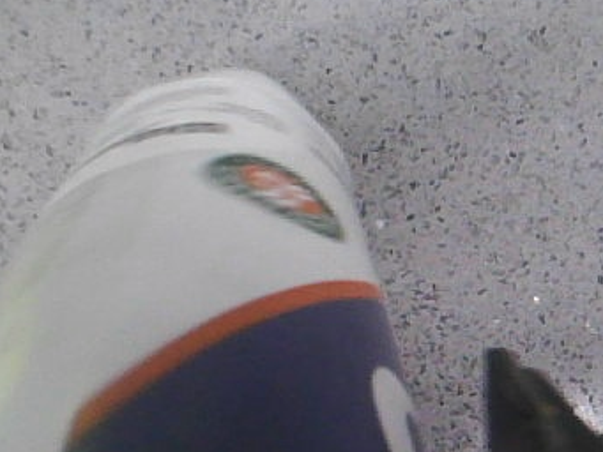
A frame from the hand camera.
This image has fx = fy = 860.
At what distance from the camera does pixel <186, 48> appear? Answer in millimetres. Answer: 301 millimetres
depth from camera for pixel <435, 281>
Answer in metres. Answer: 0.281 metres
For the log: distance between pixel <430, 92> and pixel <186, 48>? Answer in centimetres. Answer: 8.4 centimetres
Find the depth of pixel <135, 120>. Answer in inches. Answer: 9.9 inches
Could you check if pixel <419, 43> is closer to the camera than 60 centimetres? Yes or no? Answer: Yes
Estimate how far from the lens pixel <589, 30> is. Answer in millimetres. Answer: 293 millimetres
